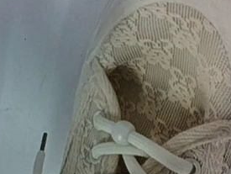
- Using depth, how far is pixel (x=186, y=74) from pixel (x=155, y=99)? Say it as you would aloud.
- twenty-one millimetres
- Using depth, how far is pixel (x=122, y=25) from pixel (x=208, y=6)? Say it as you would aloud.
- thirty-seven millimetres
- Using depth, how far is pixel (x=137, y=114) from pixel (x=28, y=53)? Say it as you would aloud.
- one hundred forty-two millimetres
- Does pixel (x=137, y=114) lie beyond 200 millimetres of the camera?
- no
